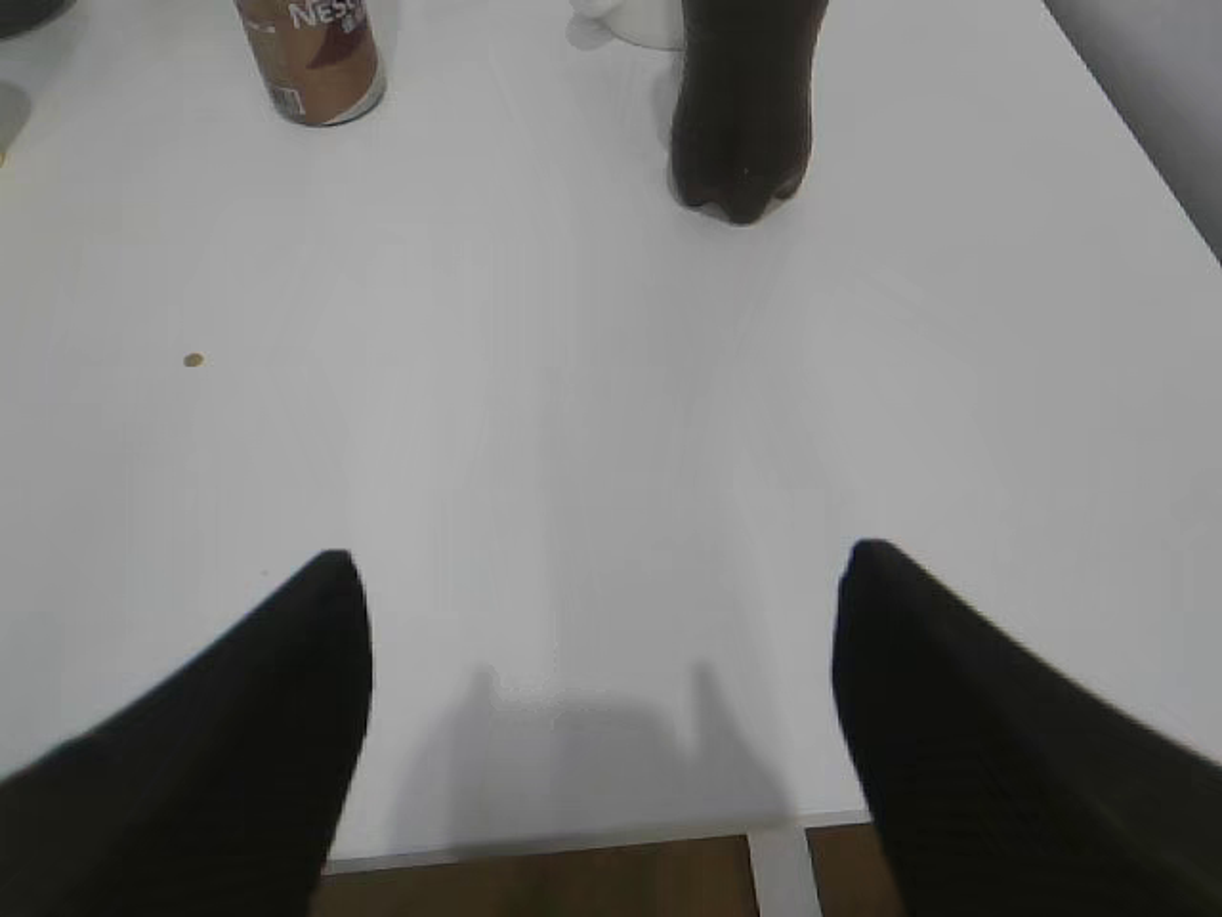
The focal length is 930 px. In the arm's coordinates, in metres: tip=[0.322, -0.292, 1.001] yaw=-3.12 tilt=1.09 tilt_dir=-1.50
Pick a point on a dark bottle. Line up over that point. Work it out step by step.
Dark bottle: pixel (745, 106)
Going straight down, the gripper lands at: (654, 903)
Offset right in the image: about 0.049 m
Offset up in the image: about 0.255 m
Image right, in the arm's axes = (cos(yaw), sin(yaw)) = (cos(-3.12), sin(-3.12)) = (-1.000, -0.022)
Image up, in the arm's axes = (-sin(yaw), cos(yaw)) = (0.022, -1.000)
Move = offset right * image right + offset up * image up = 0.049 * (-1.000, -0.022) + 0.255 * (0.022, -1.000) = (-0.043, -0.256) m
New position = tip + move = (0.322, -0.292) + (-0.043, -0.256) = (0.279, -0.548) m
Distance to move = sqrt((-0.043)^2 + (-0.256)^2) = 0.260 m
Lined up before moving (within 0.02 m)? 0.260 >= 0.02, so no
